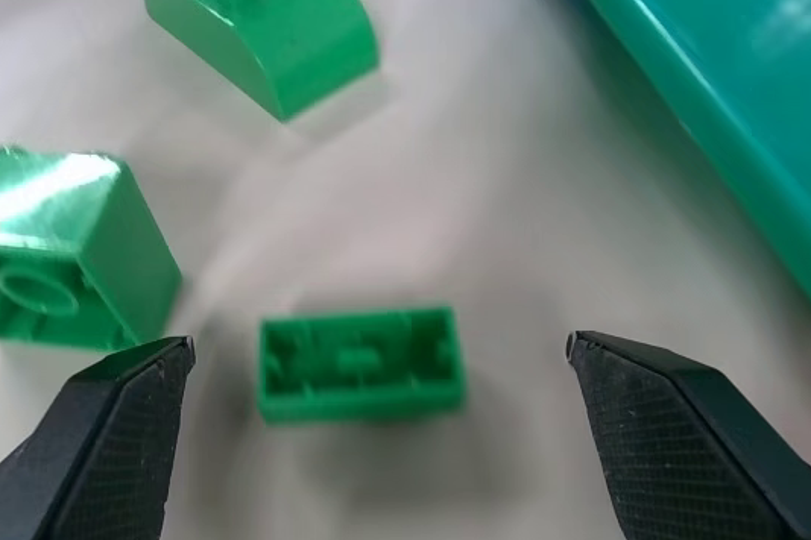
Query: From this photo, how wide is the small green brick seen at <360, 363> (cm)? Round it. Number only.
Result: 2
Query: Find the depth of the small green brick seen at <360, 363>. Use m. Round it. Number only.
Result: 0.10
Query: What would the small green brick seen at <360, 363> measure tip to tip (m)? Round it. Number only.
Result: 0.03
